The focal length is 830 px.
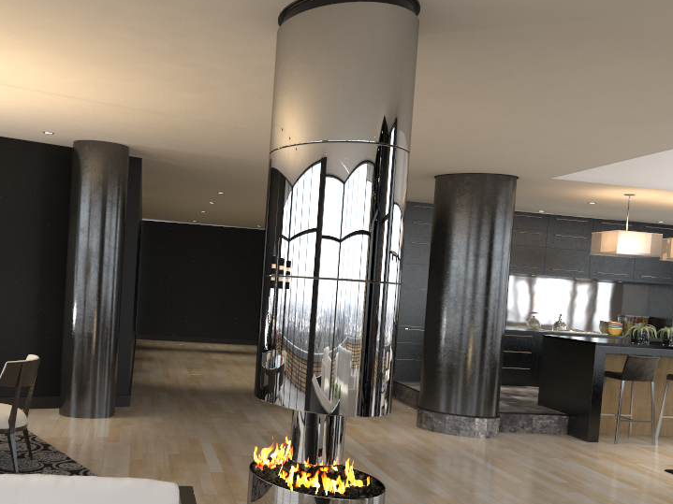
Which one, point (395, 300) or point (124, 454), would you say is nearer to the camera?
point (395, 300)

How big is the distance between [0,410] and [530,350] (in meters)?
8.15

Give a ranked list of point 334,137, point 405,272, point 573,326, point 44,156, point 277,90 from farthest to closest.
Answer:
point 573,326 > point 405,272 > point 44,156 > point 277,90 > point 334,137

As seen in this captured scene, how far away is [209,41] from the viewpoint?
4.58 metres

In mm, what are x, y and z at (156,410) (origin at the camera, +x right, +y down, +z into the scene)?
(-1944, 1718, 8765)

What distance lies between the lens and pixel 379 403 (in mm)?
3612

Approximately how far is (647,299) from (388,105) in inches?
423

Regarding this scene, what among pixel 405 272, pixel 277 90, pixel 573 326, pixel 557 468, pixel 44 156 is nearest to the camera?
pixel 277 90

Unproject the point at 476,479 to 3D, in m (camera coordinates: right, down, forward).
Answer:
(1.13, 1.82, 6.53)

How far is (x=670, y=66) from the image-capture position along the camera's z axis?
4551mm

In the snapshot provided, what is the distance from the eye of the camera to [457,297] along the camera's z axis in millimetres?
8669

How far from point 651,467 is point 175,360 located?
8934mm

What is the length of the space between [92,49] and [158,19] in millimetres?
809

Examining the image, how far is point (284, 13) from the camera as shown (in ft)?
13.2

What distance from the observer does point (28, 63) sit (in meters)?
5.27

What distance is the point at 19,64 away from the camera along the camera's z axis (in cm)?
531

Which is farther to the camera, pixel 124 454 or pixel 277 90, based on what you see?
pixel 124 454

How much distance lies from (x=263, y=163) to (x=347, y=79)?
5.37m

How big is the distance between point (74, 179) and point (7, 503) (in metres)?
6.18

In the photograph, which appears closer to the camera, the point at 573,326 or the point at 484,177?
the point at 484,177

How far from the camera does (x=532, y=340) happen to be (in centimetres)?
1199

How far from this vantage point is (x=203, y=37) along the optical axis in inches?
178

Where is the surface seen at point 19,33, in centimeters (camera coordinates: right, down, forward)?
(-175, -120, 463)
